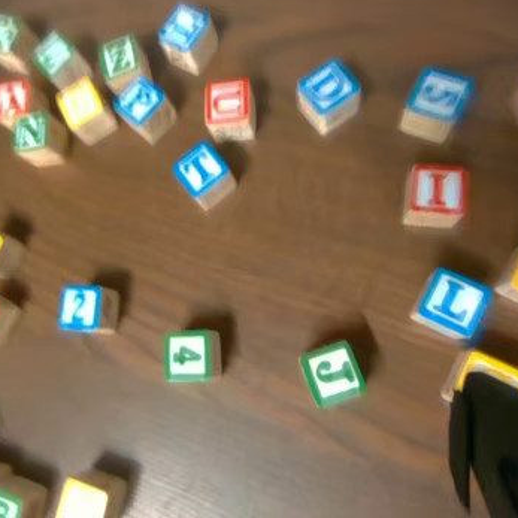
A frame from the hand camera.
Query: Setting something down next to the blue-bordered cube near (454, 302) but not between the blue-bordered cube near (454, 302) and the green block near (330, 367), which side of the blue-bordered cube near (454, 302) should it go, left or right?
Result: Right.
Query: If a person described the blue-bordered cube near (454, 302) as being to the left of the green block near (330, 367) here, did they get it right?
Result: No.
